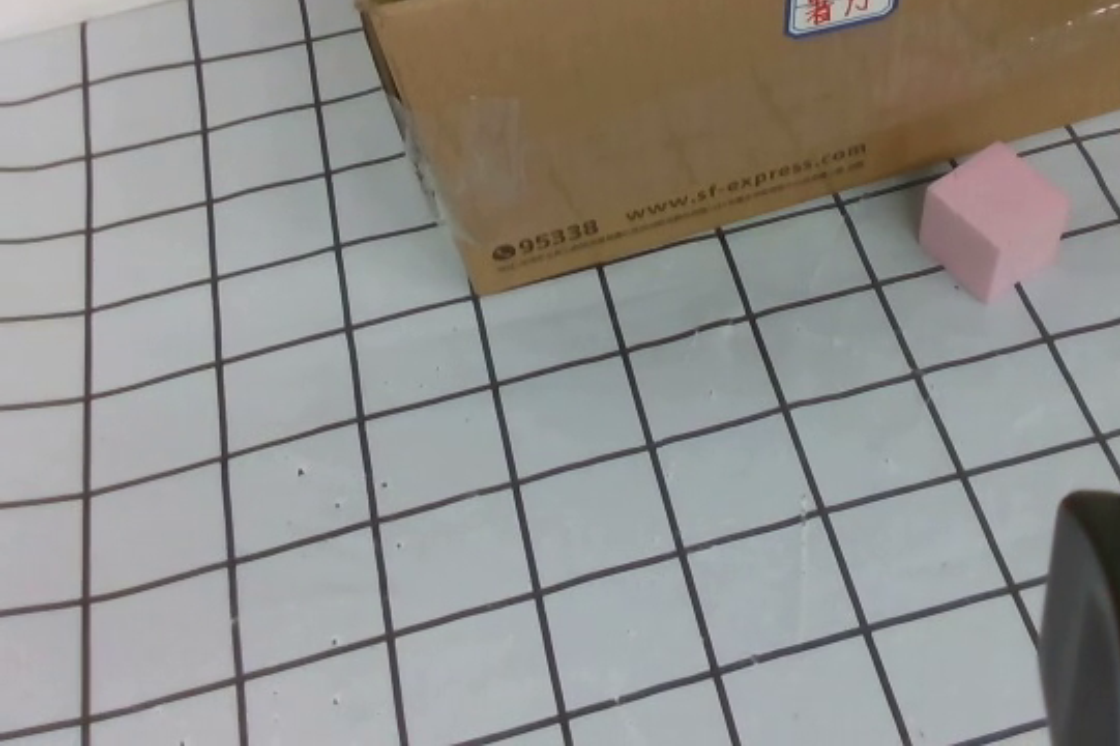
* **the pink cube at [994, 220] width estimate:** 49 millimetres
* **the pink cube at [994, 220] camera range:** 429 millimetres
